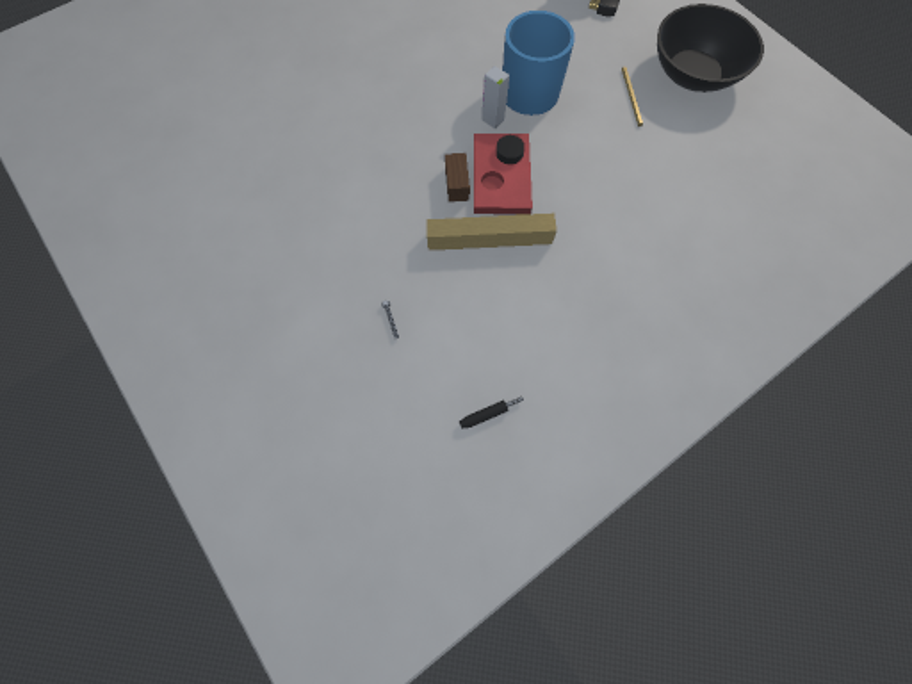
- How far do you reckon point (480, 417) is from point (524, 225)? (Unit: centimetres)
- 15.9 cm
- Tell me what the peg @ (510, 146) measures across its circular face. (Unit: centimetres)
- 2.5 cm
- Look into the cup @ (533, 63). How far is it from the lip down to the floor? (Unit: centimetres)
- 5.4 cm
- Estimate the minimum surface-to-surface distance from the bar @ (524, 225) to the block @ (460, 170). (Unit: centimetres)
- 3.0 cm
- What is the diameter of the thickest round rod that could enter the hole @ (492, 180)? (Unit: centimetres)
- 2.0 cm
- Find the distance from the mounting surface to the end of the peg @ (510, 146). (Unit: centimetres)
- 0.9 cm
